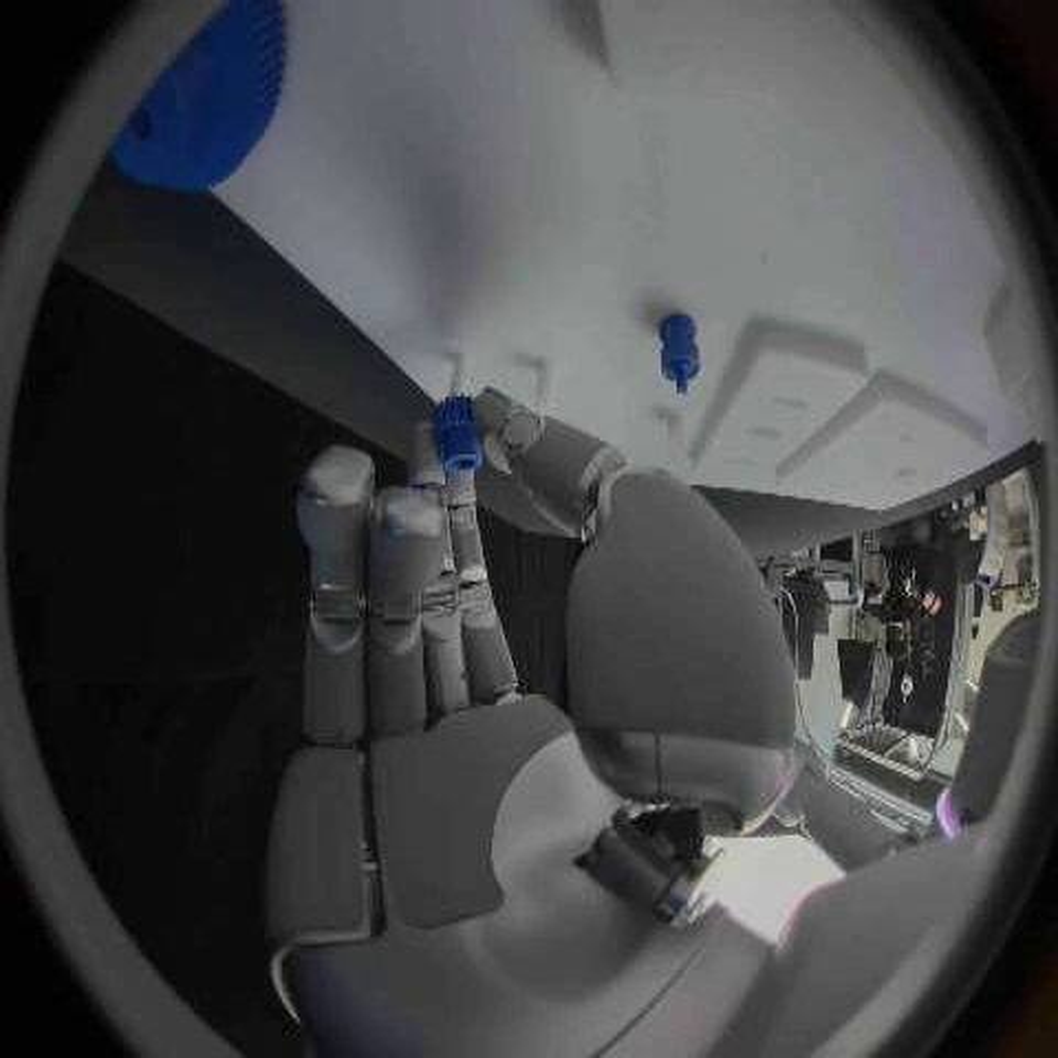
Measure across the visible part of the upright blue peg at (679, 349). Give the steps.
True size ≈ 2.3 cm
Edges: (676, 313), (683, 392)
Size in the image = √((683 - 676)² + (392 - 313)²) = 79 px
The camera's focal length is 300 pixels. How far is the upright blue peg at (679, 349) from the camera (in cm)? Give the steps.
Distance from the camera = focal length × true size / size in the image = 300 × 2.3 / 79 = 8.7 cm
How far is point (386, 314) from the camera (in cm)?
10.6
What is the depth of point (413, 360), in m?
0.136
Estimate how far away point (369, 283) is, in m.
0.090
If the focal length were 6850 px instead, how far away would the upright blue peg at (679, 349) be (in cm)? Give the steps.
Distance from the camera = focal length × true size / size in the image = 6850 × 2.3 / 79 = 199.4 cm
